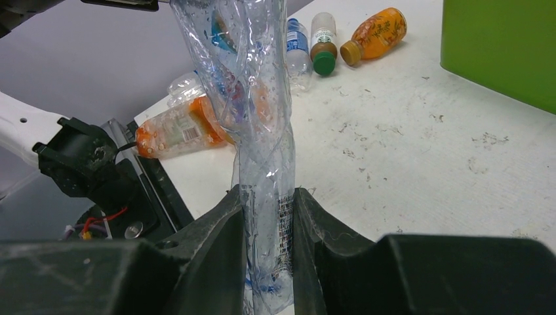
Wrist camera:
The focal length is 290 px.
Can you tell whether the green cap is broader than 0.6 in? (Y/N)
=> Y
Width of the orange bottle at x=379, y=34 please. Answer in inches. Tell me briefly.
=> Just about 2.6 in.
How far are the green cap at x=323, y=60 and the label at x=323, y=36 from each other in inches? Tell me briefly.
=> About 2.4 in.
